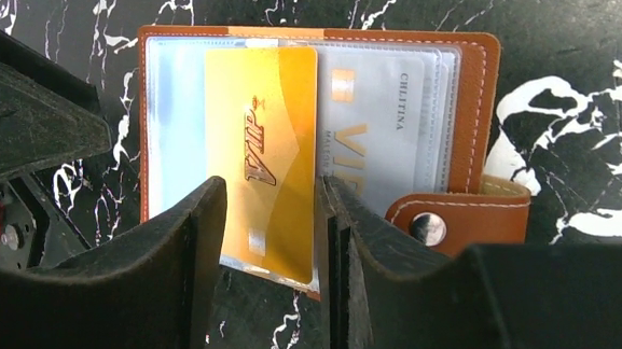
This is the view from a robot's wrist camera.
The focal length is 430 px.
how far is the silver credit card located at column 378, row 133 off the gripper centerline, left or right? (in mm) Format: JSON Positive means right.
=> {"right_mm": 35}
Would the gold VIP credit card located at column 265, row 157 remain out ahead of the end effector after it moves 30 mm forward? Format: JSON
=> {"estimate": false}
distance camera the card holder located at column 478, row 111
(in mm) Format: JSON
=> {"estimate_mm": 118}
Left or right of the claw is the card holder? Format: JSON
=> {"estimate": "right"}
What left-right shift would put the TCP in line with the gold VIP credit card located at column 265, row 157? (in mm) Format: JSON Use signs: + is right.
=> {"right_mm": -2}
